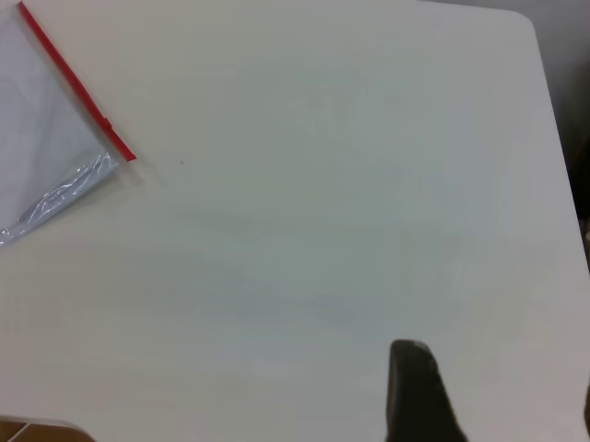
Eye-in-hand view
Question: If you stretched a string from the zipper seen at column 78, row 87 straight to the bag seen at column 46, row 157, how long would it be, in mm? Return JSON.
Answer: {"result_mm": 92}

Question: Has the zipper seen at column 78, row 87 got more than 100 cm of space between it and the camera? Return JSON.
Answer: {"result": false}

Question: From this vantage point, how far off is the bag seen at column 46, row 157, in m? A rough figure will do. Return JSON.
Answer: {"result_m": 0.57}

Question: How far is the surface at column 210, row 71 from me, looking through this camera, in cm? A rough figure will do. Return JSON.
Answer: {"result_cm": 64}

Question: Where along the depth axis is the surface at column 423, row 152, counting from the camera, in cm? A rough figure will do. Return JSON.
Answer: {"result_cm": 60}

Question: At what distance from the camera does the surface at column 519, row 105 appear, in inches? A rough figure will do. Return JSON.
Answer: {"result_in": 25}

